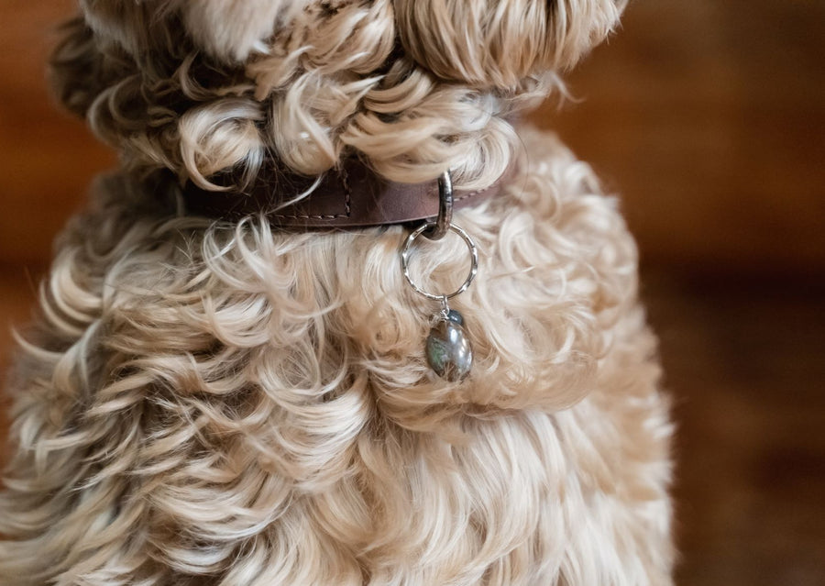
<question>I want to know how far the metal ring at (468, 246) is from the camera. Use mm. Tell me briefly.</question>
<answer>That's 417 mm.</answer>
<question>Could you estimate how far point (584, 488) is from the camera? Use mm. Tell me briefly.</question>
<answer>Roughly 434 mm from the viewpoint.</answer>
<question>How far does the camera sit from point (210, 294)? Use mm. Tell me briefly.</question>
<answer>I'd say 409 mm.</answer>
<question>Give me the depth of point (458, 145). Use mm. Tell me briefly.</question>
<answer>I'd estimate 405 mm.</answer>
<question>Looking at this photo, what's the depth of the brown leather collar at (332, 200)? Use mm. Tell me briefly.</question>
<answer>The depth is 408 mm.</answer>
